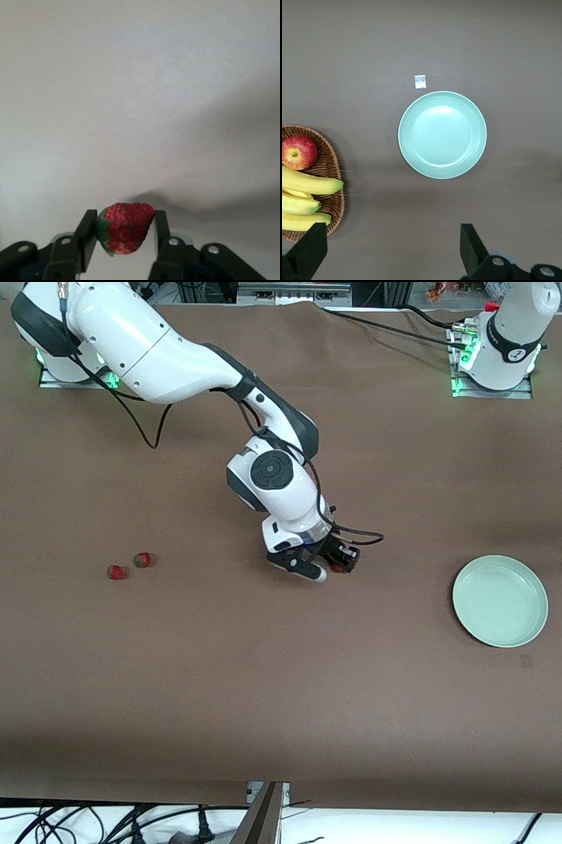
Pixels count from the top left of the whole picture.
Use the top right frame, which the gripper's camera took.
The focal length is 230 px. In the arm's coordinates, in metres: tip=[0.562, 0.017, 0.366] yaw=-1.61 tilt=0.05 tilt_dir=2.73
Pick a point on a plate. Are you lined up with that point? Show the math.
Plate: pixel (442, 134)
Where the gripper would land: (407, 148)
Offset right in the picture ≈ 0.080 m
Offset up in the picture ≈ 0.030 m
Picture right, in the arm's axes = (cos(yaw), sin(yaw)) = (cos(-1.61), sin(-1.61)) = (-0.039, -0.999)
Picture up, in the arm's axes = (-sin(yaw), cos(yaw)) = (0.999, -0.039)
Move = offset right × picture right + offset up × picture up = 0.080 × (-0.039, -0.999) + 0.030 × (0.999, -0.039) = (0.027, -0.081) m
Goal = tip + move = (0.562, 0.017) + (0.027, -0.081) = (0.589, -0.064) m
Length of the move = √(0.027² + (-0.081)²) = 0.085 m
Lined up (within 0.02 m)? 0.085 ≥ 0.02, so no
